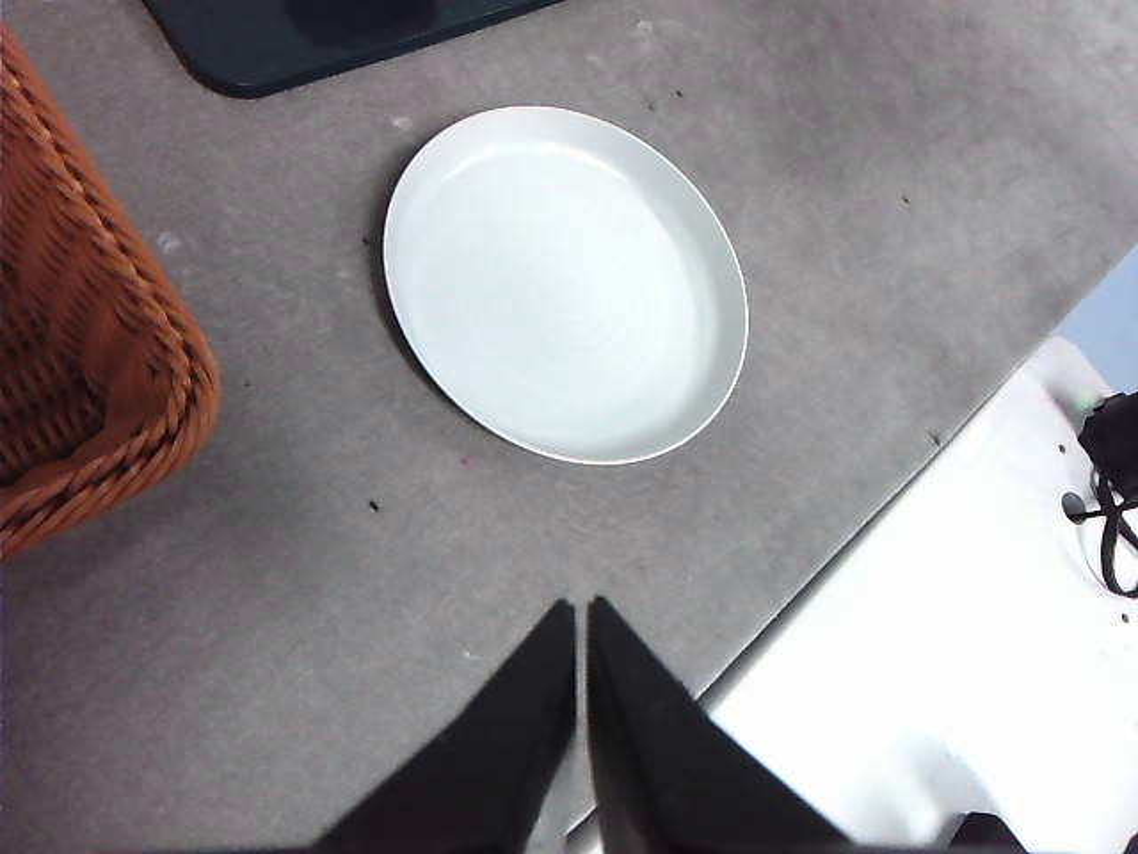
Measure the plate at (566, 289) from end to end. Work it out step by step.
True span ≈ 18.7 cm
Edges: (426, 145), (705, 425)
Span in pixels = √((705 - 426)² + (425 - 145)²) = 395 px
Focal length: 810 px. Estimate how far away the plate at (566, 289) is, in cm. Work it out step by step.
Distance = focal length · true span / span in pixels = 810 · 18.7 / 395 = 38.3 cm
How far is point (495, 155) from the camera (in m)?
0.401
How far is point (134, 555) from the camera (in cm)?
29.6
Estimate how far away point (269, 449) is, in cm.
32.5
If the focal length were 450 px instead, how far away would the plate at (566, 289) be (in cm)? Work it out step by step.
Distance = focal length · true span / span in pixels = 450 · 18.7 / 395 = 21.3 cm
